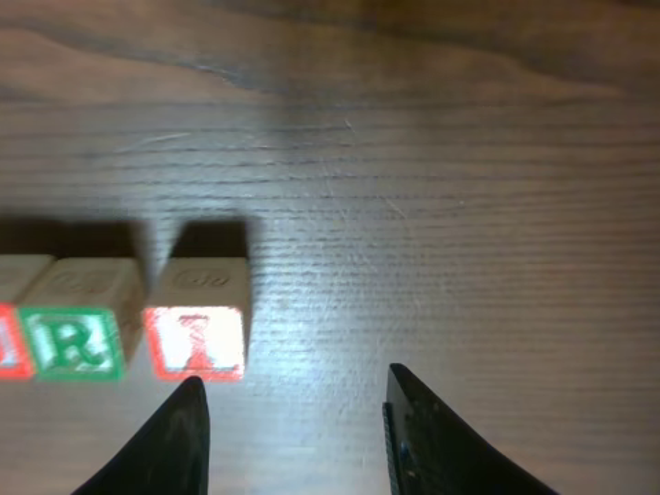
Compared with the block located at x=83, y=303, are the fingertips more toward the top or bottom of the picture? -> Bottom
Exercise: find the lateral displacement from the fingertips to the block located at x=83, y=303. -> Left: 6.2 cm
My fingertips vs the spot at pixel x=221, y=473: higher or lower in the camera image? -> Higher
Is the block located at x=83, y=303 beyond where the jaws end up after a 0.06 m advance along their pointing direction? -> No
